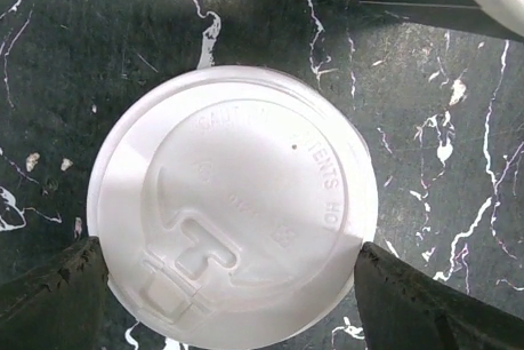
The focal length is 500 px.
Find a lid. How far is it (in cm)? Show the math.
Pixel: (234, 188)
Edges: (173, 338), (288, 76)
Span in pixels = √((288 - 173)² + (338 - 76)²) = 286 px
Real span ≈ 8.3 cm
Distance from the camera = focal length × real span / span in pixels = 500 × 8.3 / 286 = 14.5 cm
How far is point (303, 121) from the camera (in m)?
0.141
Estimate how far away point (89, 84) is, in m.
0.168
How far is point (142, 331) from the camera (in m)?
0.198
